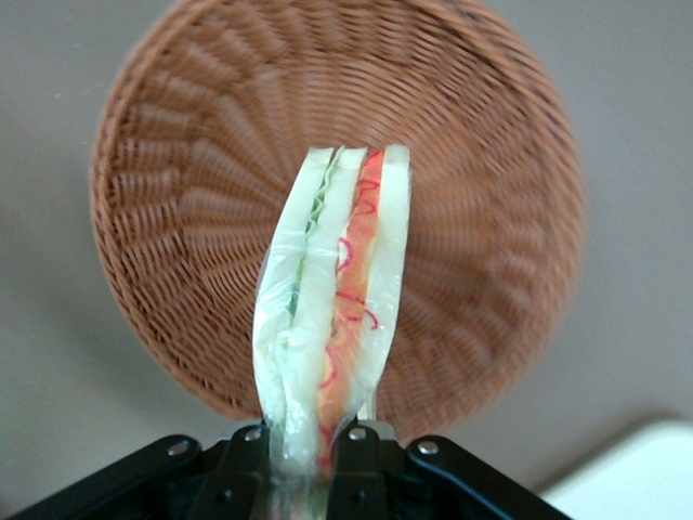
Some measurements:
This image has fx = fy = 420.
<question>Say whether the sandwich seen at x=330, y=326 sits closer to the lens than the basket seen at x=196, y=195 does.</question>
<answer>yes</answer>
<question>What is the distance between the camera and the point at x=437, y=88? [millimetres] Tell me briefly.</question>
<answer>The point at x=437, y=88 sits 256 millimetres from the camera.</answer>
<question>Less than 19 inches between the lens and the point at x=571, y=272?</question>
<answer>yes</answer>
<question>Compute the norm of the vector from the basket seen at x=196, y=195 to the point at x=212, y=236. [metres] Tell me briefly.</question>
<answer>The distance separating the basket seen at x=196, y=195 and the point at x=212, y=236 is roughly 0.031 metres.</answer>
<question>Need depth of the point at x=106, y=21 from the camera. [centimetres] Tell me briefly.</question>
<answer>The point at x=106, y=21 has a depth from the camera of 28.3 centimetres.</answer>
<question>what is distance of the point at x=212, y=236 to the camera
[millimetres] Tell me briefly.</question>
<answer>The distance from the camera to the point at x=212, y=236 is 300 millimetres.</answer>
